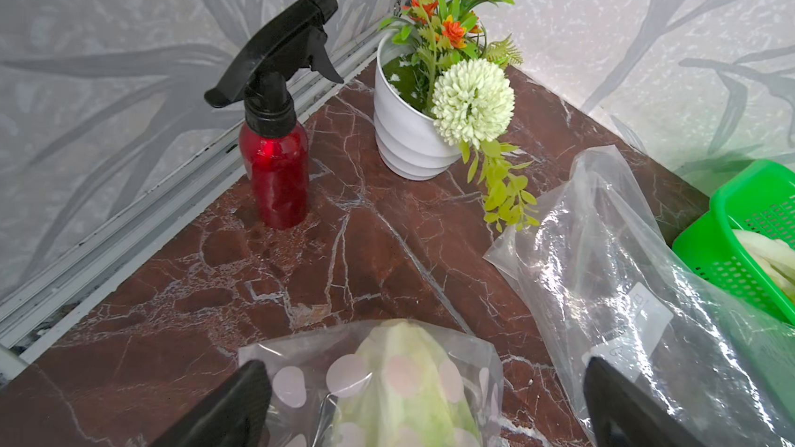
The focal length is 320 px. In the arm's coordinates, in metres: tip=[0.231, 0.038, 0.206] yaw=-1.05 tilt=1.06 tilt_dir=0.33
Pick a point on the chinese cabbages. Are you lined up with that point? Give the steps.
Chinese cabbages: at (402, 385)
Where the gripper would land if lowered straight down: (362, 393)
Offset right in the image ≈ 0.023 m
Offset up in the image ≈ 0.004 m
Image right, in the arm's axes = (cos(yaw), sin(yaw)) = (cos(-1.05), sin(-1.05)) = (0.498, -0.867)
Image up, in the arm's axes = (-sin(yaw), cos(yaw)) = (0.867, 0.498)
Move = offset right × image right + offset up × image up = 0.023 × (0.498, -0.867) + 0.004 × (0.867, 0.498) = (0.015, -0.018) m
Target = tip + move = (0.231, 0.038) + (0.015, -0.018) = (0.246, 0.020) m
Distance to move = √(0.015² + (-0.018)²) = 0.023 m
Lined up (within 0.02 m)? 0.023 ≥ 0.02, so no
